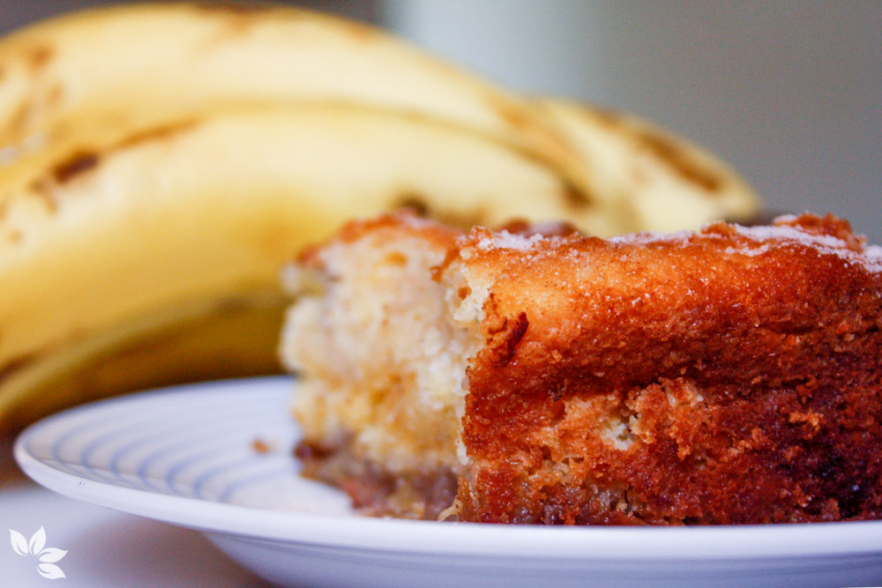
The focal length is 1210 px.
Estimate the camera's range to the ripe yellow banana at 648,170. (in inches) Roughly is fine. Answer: 11 inches.
